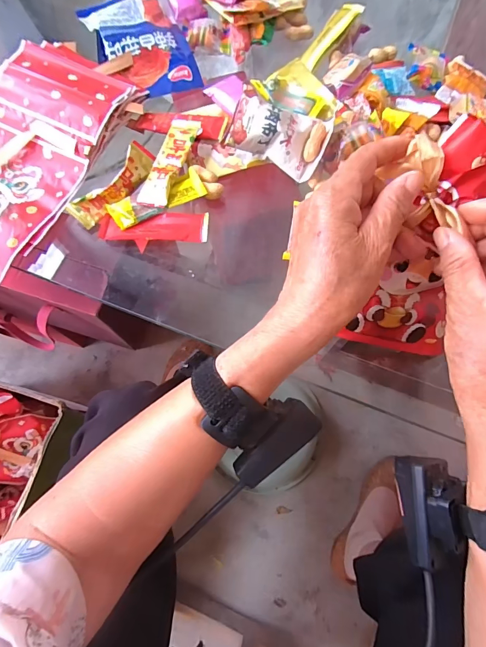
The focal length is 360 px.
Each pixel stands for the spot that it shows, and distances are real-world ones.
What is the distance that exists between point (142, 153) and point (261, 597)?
76.7 cm

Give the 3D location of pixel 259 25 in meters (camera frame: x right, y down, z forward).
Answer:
(0.020, -0.367, 0.443)

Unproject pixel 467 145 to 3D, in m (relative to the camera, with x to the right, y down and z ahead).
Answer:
(0.141, -0.112, 0.227)

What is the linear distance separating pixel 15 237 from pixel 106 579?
0.32 m

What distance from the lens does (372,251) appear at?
220mm

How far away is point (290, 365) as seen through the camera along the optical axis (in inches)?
9.03

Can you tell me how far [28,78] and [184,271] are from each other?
11.50 inches

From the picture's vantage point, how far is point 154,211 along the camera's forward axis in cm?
36.6

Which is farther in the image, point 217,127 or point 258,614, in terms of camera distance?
point 258,614

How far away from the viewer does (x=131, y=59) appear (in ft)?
1.42

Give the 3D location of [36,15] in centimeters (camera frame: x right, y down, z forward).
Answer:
(-52.6, -78.7, 92.0)

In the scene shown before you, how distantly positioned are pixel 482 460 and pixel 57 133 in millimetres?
488

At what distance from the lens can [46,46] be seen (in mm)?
440

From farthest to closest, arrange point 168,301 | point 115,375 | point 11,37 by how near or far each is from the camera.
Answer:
point 11,37, point 115,375, point 168,301

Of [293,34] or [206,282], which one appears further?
[293,34]

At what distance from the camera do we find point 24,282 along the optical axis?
46.2 cm

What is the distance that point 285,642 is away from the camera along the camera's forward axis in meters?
0.64

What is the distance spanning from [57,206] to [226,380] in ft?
0.94

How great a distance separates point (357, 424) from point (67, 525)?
67.6 centimetres

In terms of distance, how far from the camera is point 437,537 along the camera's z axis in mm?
243

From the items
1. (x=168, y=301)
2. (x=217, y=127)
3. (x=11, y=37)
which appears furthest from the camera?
(x=11, y=37)

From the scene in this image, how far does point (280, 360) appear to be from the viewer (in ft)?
0.74

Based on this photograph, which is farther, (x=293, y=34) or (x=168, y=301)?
(x=293, y=34)
